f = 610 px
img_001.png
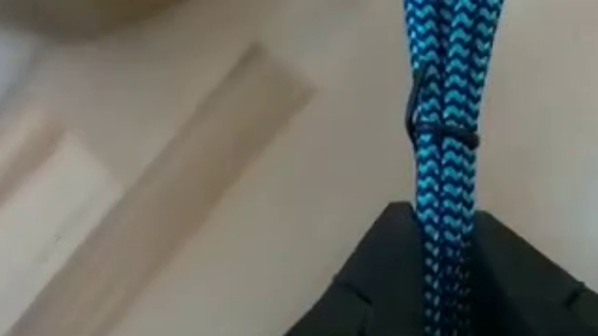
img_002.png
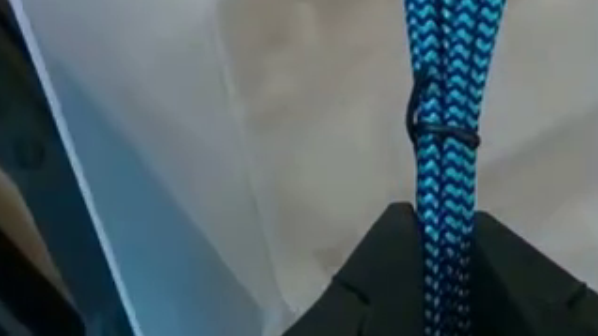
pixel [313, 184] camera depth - 20.1 centimetres
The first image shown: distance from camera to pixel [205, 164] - 16.9 centimetres
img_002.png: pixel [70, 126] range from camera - 20.1 centimetres
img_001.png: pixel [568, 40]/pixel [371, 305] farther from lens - pixel [568, 40]
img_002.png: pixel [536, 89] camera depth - 18.1 centimetres
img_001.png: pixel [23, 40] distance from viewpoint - 18.7 centimetres
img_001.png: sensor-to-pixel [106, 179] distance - 17.6 centimetres
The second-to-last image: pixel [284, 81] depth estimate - 16.6 centimetres
